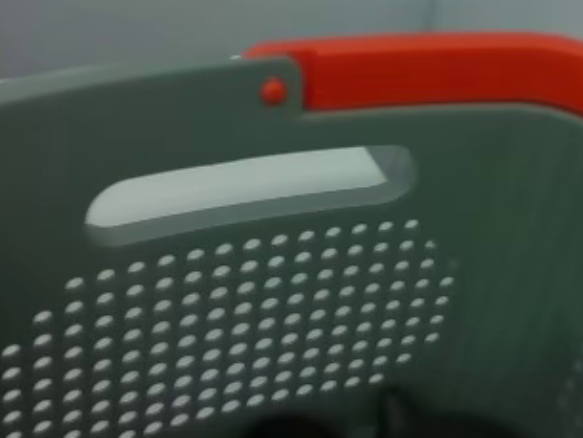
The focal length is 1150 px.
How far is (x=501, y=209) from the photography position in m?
0.434

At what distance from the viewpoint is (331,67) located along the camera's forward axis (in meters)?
0.373

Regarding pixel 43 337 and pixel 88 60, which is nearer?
pixel 43 337

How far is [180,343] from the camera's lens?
42.6cm

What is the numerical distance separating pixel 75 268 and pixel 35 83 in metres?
0.066

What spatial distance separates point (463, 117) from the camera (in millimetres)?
402

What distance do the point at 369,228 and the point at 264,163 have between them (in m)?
0.200

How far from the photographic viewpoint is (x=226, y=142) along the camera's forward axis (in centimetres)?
37.3

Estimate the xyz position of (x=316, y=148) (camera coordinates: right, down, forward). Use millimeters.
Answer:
(8, -24, 388)

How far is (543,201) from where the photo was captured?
1.410 ft

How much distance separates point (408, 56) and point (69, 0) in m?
0.383

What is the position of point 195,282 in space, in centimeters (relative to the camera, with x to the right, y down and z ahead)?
(-3.3, 2.2, 41.1)

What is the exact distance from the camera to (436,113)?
0.397 metres

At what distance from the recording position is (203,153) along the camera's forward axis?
1.219ft

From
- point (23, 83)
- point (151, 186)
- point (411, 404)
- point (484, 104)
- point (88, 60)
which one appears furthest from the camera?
point (88, 60)

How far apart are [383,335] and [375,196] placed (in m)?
0.070

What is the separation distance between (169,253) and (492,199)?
12.2cm

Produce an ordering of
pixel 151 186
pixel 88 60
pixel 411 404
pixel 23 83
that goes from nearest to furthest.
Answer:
1. pixel 23 83
2. pixel 411 404
3. pixel 151 186
4. pixel 88 60

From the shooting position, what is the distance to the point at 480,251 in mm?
447

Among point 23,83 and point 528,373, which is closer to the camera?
point 23,83

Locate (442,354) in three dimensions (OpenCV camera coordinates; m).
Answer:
(0.063, 0.057, 0.483)

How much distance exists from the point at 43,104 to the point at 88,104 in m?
0.013

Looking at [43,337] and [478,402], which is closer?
[43,337]
